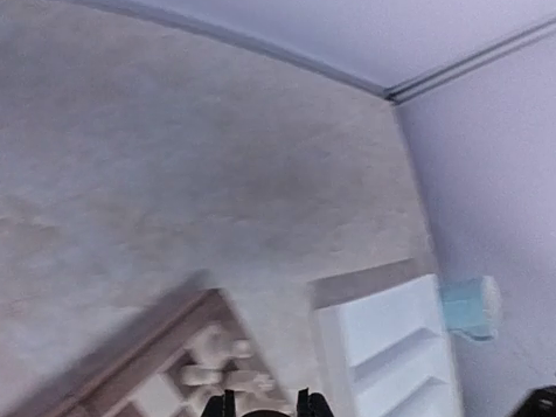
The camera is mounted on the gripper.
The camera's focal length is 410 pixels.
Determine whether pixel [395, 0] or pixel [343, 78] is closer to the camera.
Pixel [395, 0], by the look of it.
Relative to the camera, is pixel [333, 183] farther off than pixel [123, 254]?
Yep
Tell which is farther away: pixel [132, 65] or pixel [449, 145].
Pixel [449, 145] sits farther back.
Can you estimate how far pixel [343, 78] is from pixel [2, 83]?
approx 21.5 inches
